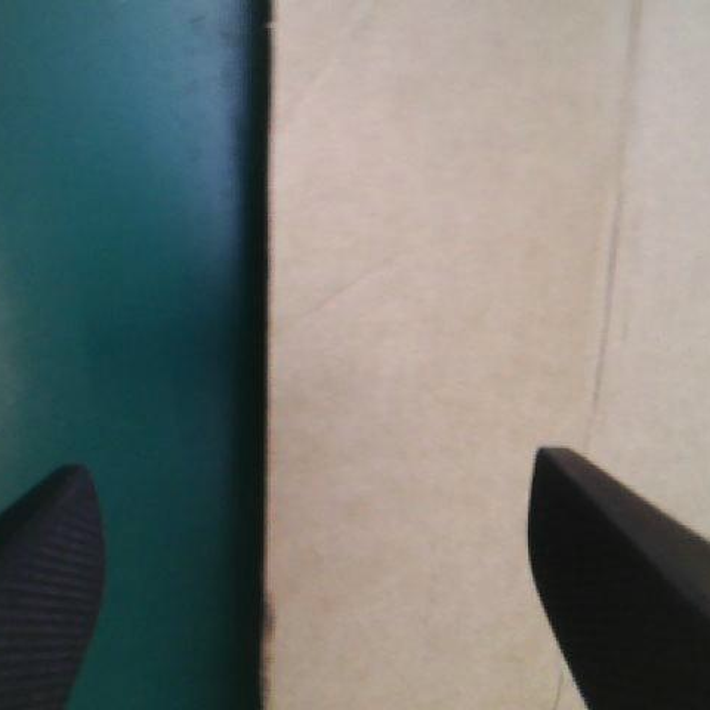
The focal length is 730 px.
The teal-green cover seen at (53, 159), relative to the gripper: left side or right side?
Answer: Left
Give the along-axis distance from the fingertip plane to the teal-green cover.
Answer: 79 millimeters
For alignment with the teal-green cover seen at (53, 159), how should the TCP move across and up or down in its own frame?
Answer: Left by 62 millimeters, up by 45 millimeters
